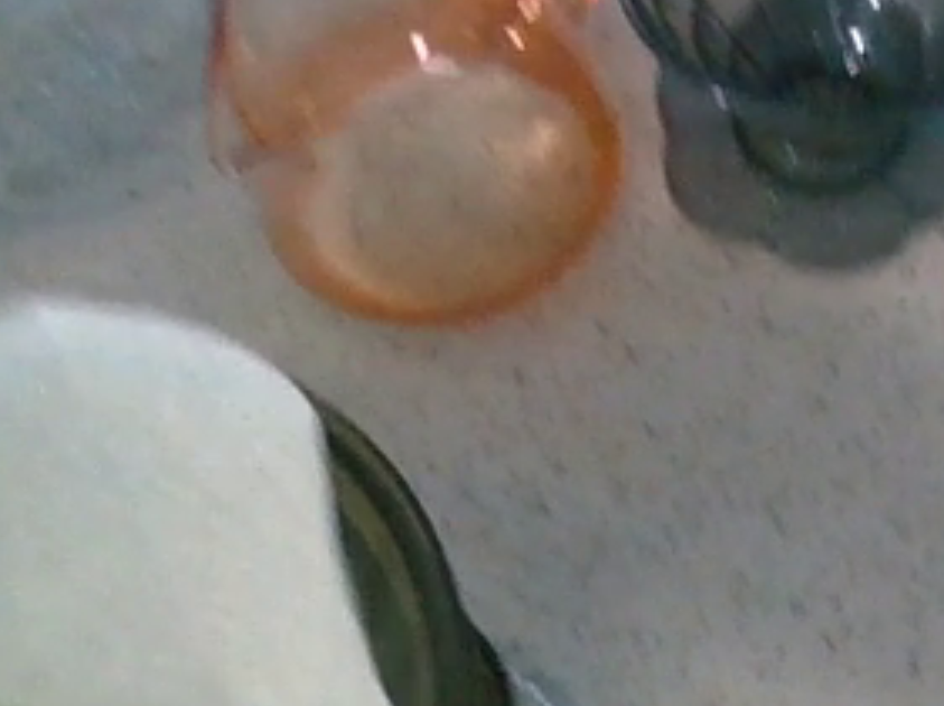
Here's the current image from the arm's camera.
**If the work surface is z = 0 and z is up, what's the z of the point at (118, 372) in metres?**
0.178

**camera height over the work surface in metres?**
0.323

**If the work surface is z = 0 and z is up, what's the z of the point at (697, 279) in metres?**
0.000

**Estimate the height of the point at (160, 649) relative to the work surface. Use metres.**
0.151

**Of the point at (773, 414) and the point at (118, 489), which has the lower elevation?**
point at (773, 414)

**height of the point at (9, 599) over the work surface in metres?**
0.160

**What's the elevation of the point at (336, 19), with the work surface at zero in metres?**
0.024

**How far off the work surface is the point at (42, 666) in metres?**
0.152

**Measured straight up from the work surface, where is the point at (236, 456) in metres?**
0.174

